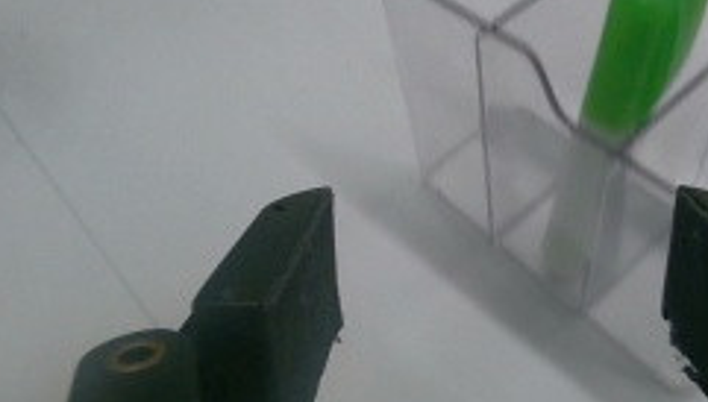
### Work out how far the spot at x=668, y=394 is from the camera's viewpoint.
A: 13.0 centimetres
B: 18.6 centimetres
B

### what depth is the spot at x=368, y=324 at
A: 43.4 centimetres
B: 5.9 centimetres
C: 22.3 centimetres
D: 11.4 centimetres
C

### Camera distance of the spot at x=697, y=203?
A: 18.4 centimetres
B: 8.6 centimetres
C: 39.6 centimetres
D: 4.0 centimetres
B

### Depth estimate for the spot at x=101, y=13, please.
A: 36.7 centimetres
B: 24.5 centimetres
A

